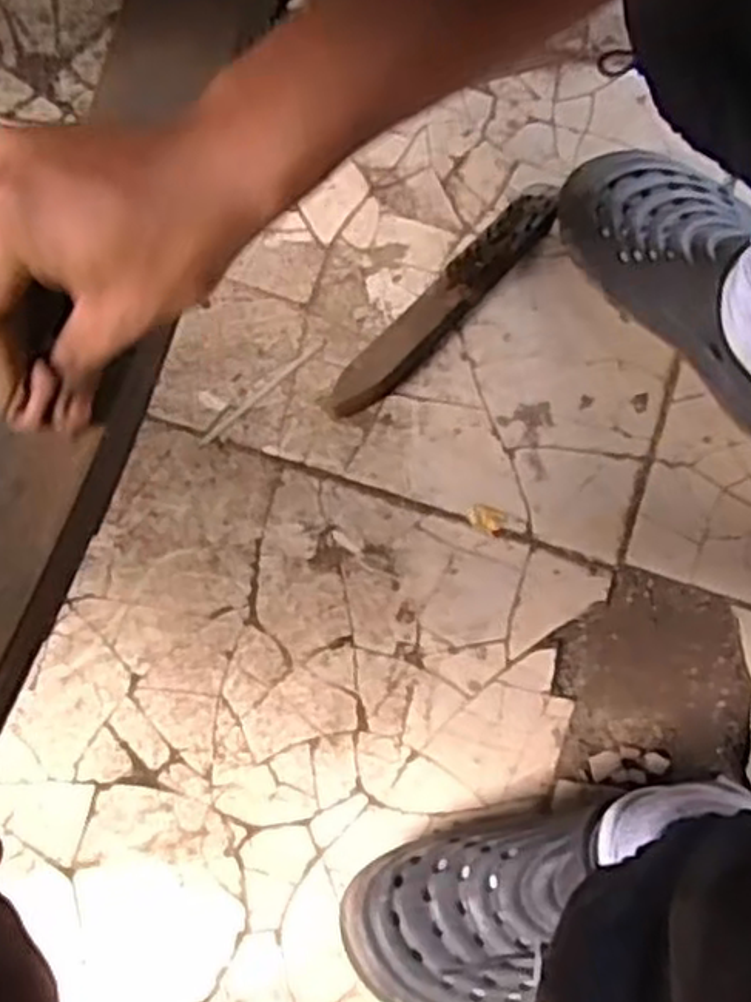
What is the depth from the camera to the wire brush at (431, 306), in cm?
70.9
